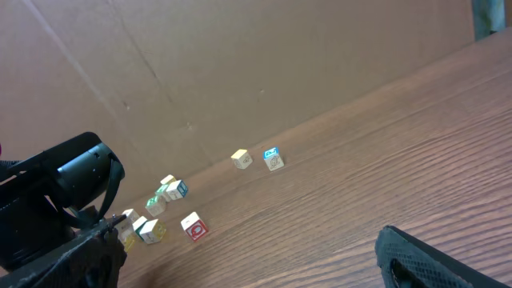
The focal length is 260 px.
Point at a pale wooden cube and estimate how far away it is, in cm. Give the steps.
Location: (273, 159)
Opposite edges: (269, 150), (276, 168)
Span in the image = √((276 - 269)² + (168 - 150)²) = 19 px
True span ≈ 3.8 cm
Distance = focal length × true span / span in the image = 260 × 3.8 / 19 = 52.0 cm
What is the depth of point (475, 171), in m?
0.293
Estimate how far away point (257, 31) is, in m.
0.543
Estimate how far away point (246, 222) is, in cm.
40.8
